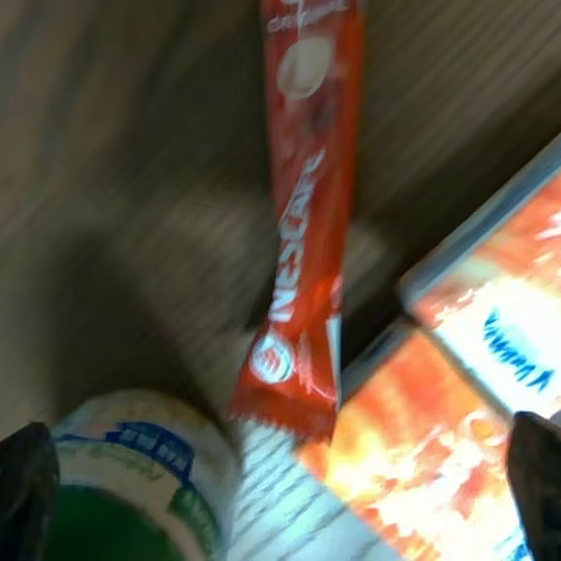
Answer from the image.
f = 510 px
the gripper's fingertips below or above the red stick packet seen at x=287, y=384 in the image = below
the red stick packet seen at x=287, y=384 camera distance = 5.3 inches
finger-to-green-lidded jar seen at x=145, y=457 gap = 1.5 inches
